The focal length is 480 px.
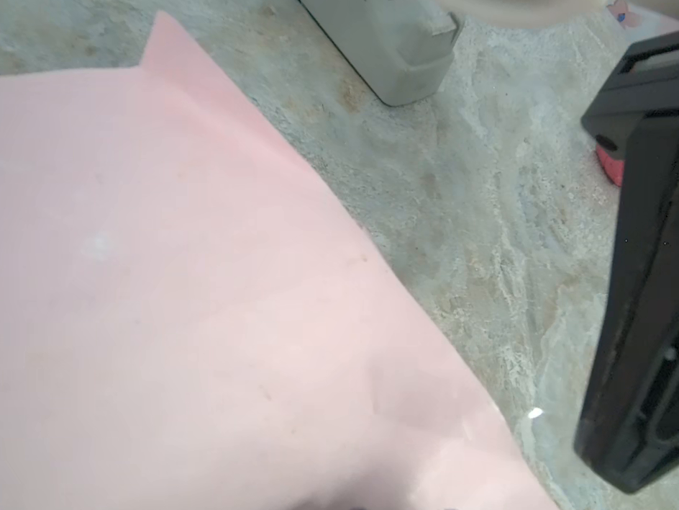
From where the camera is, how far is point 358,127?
10.13 inches

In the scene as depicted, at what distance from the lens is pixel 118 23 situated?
0.230 meters

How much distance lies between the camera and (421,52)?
0.256m

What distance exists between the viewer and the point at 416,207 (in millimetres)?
248

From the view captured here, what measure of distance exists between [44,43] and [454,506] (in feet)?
0.722

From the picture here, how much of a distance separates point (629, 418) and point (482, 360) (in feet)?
0.387

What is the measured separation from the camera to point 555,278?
26.4cm

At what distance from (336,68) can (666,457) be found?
0.230m

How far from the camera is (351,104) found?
0.263 meters

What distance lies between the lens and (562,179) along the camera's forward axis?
31.0 cm

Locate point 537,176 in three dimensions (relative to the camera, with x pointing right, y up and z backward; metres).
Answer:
(0.130, 0.047, -0.299)

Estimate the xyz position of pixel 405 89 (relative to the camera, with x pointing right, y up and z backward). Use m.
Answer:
(0.038, 0.086, -0.266)

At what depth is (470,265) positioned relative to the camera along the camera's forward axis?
0.800 ft

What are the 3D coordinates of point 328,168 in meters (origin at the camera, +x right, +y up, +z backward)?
(-0.004, 0.039, -0.238)

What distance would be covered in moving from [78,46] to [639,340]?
23.0 centimetres

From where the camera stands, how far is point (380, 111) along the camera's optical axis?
269mm
